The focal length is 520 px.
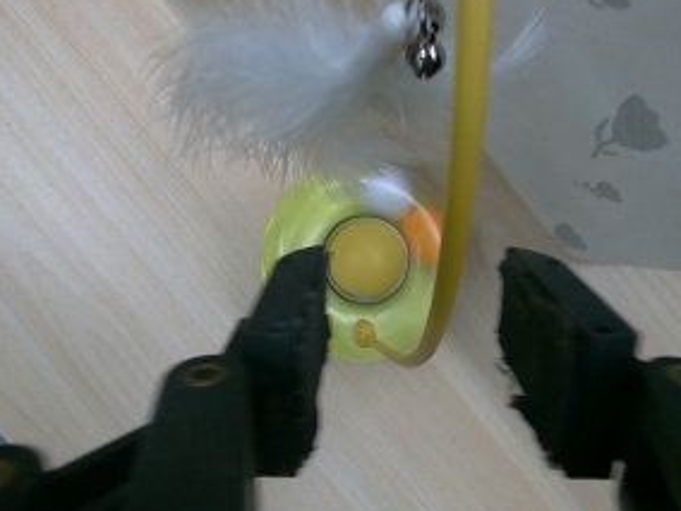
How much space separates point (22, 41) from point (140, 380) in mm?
176

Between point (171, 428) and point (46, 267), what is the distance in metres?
0.24

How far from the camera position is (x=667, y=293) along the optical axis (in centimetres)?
27.9

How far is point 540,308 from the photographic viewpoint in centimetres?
8.2

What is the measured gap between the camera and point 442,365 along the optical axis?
0.895 ft

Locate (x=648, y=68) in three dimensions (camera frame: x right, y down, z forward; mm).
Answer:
(85, -52, 138)

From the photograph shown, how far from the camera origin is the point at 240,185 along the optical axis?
0.877ft

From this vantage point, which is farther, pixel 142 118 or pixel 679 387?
pixel 142 118

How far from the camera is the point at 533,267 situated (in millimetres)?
92

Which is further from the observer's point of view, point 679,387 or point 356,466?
point 356,466

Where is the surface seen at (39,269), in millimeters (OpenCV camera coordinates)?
(-147, 7, 263)

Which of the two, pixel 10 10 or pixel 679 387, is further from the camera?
pixel 10 10

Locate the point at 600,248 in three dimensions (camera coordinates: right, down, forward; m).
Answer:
(0.122, -0.003, 0.237)

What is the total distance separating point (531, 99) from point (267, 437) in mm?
170

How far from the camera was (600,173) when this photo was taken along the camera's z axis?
19.3 centimetres

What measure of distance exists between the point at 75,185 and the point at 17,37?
7.7cm

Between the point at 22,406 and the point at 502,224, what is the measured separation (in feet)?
0.85

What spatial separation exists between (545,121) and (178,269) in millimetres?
184

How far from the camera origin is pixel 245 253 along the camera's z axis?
26.7 centimetres

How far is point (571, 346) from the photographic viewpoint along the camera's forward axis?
0.240 ft

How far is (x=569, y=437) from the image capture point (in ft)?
0.24
